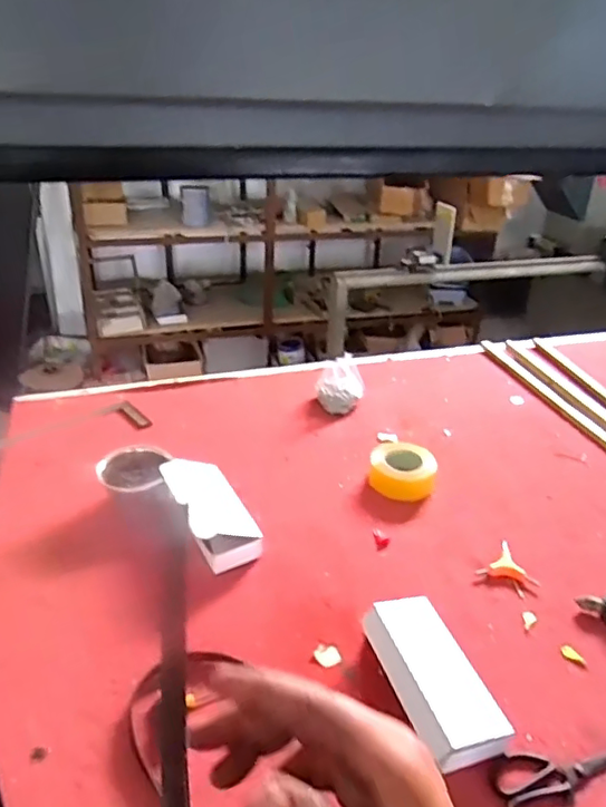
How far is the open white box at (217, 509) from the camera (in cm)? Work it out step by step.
Opposite edges: (184, 459), (240, 567)
Real span ≈ 21.4 cm
Span in the image = √((240 − 184)² + (567 − 459)²) = 122 px
Focal length ≈ 630 px
Distance from the camera = focal length × real span ÷ span in the image = 630 × 21.4 ÷ 122 = 110.5 cm
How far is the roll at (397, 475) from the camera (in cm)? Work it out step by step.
Opposite edges: (367, 472), (437, 472)
Real span ≈ 13.8 cm
Span in the image = 437 − 367 = 70 px
Distance from the camera = focal length × real span ÷ span in the image = 630 × 13.8 ÷ 70 = 124.2 cm
